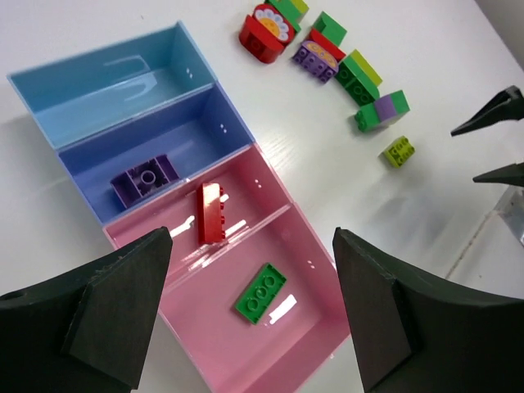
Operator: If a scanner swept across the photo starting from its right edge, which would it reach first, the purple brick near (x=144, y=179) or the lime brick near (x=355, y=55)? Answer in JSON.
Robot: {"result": "the lime brick"}
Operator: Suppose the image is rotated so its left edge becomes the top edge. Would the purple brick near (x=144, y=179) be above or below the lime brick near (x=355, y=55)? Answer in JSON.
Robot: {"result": "above"}
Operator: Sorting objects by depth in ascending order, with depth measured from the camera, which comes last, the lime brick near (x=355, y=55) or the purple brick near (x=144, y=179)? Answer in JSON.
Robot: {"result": "the lime brick"}
